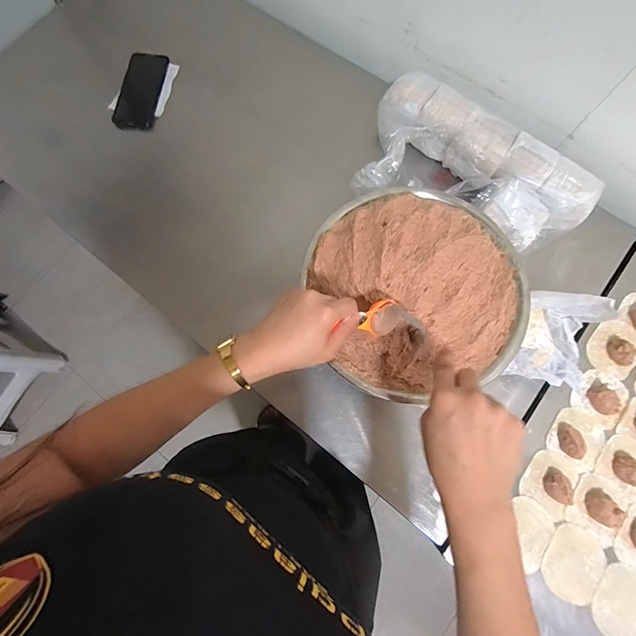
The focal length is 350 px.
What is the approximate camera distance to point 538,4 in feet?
1.666

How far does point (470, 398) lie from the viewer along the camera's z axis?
0.921 ft

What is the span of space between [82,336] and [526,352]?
5.100 ft

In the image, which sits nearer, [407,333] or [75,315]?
[407,333]

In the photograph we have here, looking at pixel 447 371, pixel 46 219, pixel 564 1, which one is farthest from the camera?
pixel 46 219

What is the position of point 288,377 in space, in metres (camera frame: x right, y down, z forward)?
(-0.051, 0.102, 0.601)

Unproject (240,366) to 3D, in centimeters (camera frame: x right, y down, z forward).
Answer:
(-7.6, 4.7, 33.6)

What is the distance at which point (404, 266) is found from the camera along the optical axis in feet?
1.428

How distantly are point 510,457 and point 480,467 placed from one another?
24 mm

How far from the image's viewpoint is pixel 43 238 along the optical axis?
1.363 metres

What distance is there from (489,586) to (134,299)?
4.803ft

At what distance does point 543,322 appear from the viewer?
52.5 centimetres

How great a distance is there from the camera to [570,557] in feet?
1.599

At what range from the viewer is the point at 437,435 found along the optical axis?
0.934 feet

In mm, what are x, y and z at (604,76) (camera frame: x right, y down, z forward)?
(400, -339, 502)

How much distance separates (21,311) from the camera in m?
1.412

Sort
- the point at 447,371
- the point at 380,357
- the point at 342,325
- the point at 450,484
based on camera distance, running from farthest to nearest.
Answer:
the point at 380,357 > the point at 342,325 > the point at 447,371 > the point at 450,484

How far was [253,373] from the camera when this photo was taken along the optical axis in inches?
13.23

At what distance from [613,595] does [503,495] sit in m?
0.410

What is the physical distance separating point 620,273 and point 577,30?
0.364 metres

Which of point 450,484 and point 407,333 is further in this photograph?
point 407,333

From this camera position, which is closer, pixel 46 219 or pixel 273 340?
pixel 273 340

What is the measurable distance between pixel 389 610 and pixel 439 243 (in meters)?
1.195
